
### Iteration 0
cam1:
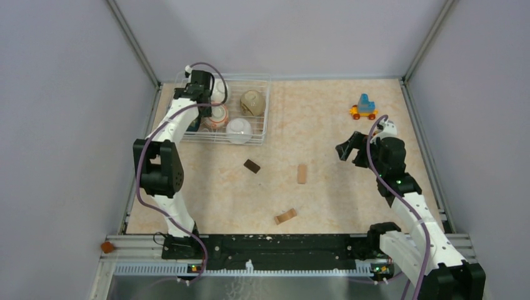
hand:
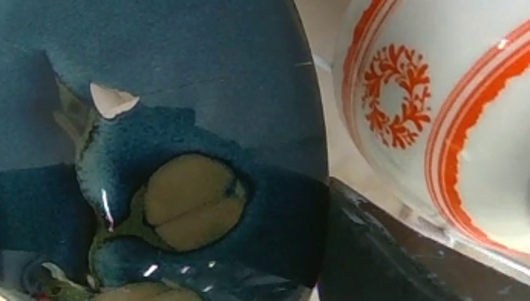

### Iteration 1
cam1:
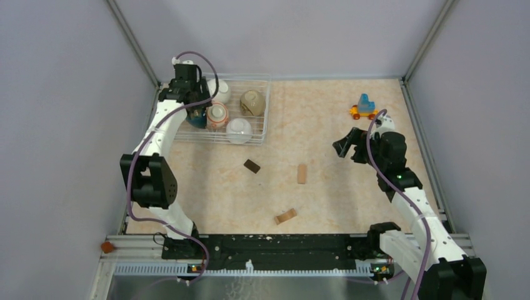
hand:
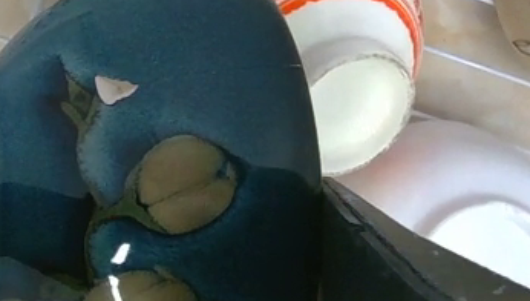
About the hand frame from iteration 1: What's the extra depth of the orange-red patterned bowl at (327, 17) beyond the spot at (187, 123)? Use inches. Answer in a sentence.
From the viewpoint, the orange-red patterned bowl at (327, 17) is farther than the spot at (187, 123) by approximately 3.8 in.
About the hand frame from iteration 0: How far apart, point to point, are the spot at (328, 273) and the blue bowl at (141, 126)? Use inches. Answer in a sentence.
The distance separating the spot at (328, 273) and the blue bowl at (141, 126) is roughly 1.9 in.
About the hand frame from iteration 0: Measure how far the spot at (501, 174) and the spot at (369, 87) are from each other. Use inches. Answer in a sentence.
Taking depth into account, the spot at (501, 174) and the spot at (369, 87) are 1.4 in apart.
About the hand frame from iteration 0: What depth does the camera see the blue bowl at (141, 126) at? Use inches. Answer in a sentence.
The blue bowl at (141, 126) has a depth from the camera of 4.7 in.
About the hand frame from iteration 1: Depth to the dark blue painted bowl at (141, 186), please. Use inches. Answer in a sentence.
Looking through the camera, the dark blue painted bowl at (141, 186) is about 4.8 in away.
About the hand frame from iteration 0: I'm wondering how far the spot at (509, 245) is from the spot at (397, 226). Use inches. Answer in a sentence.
A string stretched from the spot at (397, 226) to the spot at (509, 245) would measure 2.8 in.
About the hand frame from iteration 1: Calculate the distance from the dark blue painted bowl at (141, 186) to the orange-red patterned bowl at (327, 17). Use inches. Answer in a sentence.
distance from the dark blue painted bowl at (141, 186) to the orange-red patterned bowl at (327, 17) is roughly 4.6 in
